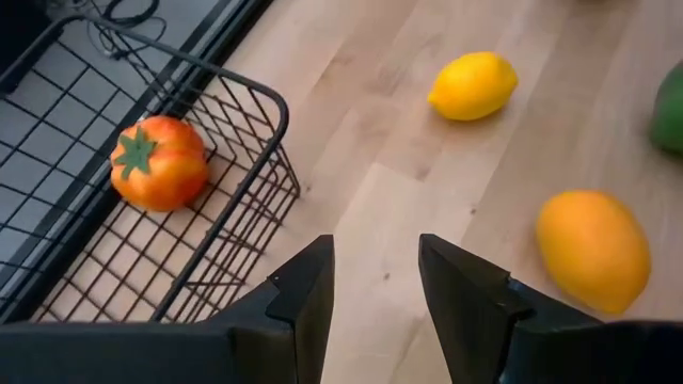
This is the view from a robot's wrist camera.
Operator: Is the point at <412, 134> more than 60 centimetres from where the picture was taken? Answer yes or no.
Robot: No.
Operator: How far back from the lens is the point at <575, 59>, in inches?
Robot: It's about 12 inches away.
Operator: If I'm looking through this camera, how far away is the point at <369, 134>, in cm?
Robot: Close to 31 centimetres.
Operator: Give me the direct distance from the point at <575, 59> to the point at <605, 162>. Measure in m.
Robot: 0.10 metres or so.
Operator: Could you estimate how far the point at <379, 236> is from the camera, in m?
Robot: 0.28 metres or so.
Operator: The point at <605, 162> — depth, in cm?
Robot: The point at <605, 162> sits about 27 centimetres away.
